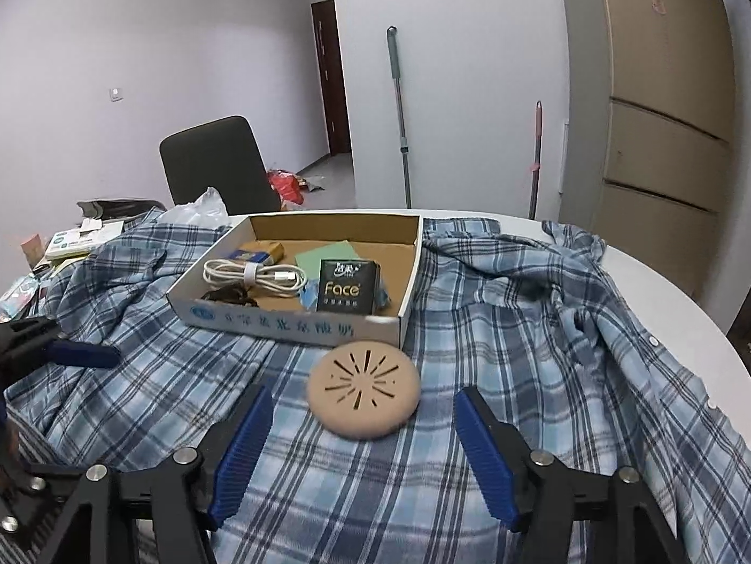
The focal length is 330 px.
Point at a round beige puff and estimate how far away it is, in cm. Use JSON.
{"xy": [364, 389], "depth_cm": 22.3}
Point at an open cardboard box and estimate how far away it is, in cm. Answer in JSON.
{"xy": [297, 325], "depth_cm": 26.9}
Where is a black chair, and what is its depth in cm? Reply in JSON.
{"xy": [217, 165], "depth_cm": 100.8}
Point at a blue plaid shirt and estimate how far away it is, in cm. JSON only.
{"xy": [495, 312], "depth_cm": 29.1}
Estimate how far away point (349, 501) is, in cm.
17.2
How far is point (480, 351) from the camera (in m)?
0.245
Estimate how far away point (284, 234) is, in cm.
43.4
